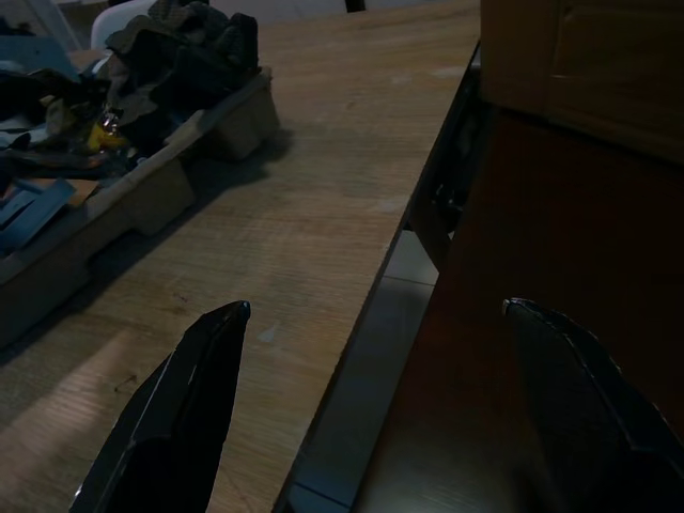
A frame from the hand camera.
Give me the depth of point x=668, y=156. 24.8 cm, roughly.
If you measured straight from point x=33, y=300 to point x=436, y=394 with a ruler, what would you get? Straight line: 22.8 cm.
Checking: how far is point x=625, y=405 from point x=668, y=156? Roughly 24.1 cm in a straight line.
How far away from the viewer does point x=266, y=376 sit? It's roughly 19.8 cm from the lens.
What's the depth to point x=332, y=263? Close to 24.9 cm.
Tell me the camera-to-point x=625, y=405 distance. It's 6.9 cm away.
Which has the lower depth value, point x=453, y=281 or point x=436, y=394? That would be point x=436, y=394.
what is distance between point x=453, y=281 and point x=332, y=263 Looks like 6.8 cm.
